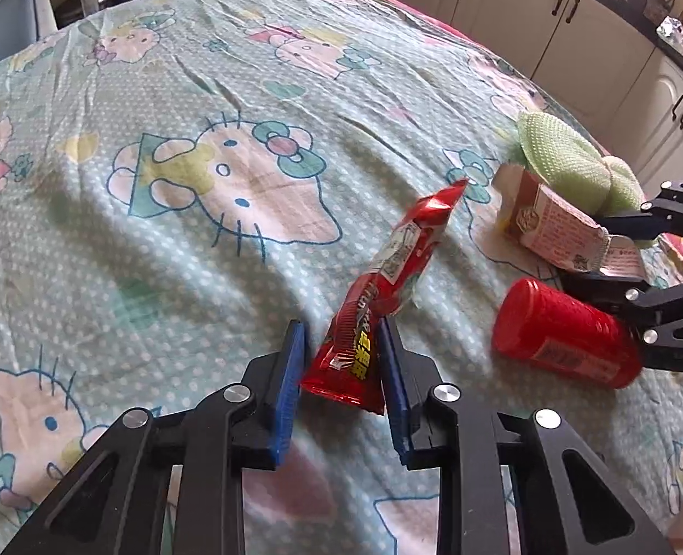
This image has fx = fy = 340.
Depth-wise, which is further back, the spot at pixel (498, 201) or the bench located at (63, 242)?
The spot at pixel (498, 201)

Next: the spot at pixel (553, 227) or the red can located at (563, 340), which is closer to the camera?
The red can located at (563, 340)

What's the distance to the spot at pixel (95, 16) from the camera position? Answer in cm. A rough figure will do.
24 cm

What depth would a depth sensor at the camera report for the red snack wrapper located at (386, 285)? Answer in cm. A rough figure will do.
11 cm

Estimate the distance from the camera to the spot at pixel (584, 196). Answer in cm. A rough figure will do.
17 cm

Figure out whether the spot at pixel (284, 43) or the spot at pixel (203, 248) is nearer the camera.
The spot at pixel (203, 248)

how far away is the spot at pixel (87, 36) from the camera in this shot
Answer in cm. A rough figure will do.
22 cm

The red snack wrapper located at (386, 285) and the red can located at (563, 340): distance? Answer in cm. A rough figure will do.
8 cm

